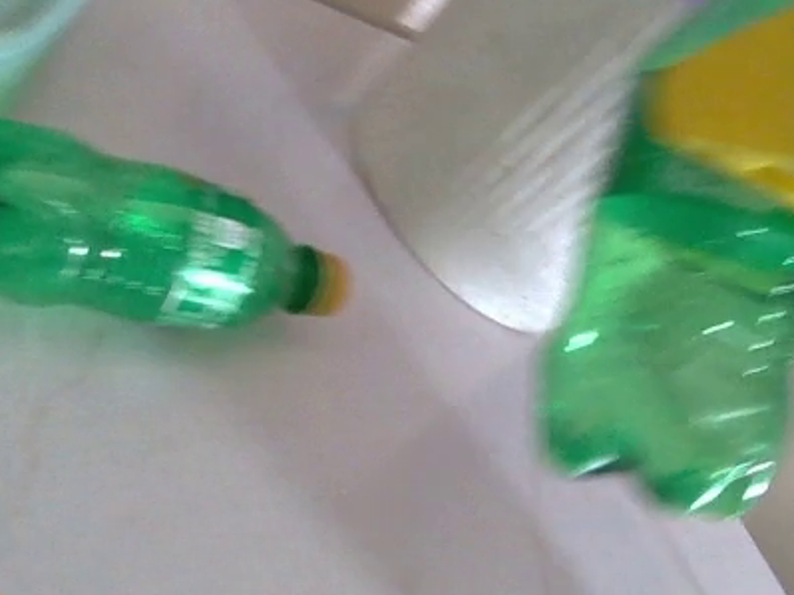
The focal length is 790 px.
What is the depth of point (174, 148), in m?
0.396
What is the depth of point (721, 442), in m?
0.177
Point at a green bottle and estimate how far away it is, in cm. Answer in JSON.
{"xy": [68, 223], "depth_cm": 25.5}
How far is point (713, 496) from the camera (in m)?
0.177
